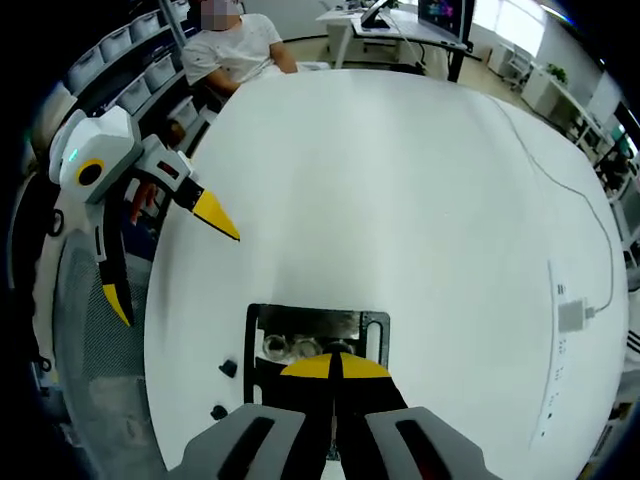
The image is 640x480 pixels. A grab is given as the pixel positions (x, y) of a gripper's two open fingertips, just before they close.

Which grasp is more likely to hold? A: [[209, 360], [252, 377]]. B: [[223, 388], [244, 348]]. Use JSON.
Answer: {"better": "A", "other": "blocked"}

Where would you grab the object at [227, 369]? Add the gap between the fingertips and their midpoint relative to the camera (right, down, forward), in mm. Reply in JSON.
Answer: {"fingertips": [[224, 379], [237, 354]], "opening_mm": 36, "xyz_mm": [-102, 117, 179]}

